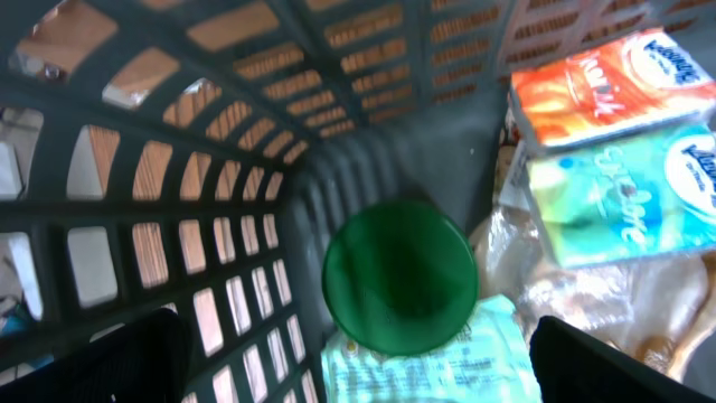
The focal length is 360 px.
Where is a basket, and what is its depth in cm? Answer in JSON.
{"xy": [172, 96], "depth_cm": 12.4}
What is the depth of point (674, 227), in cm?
14.8
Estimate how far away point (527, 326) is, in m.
0.186
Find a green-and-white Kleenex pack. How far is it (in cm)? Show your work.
Position in the image: (624, 190)
Endpoints: (619, 140), (634, 258)
Apparent size = √((634 − 619)² + (258 − 140)²) = 119 px
True size ≈ 5.2 cm
Distance = focal length × true size ÷ apparent size = 360 × 5.2 ÷ 119 = 15.7 cm
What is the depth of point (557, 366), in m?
0.084
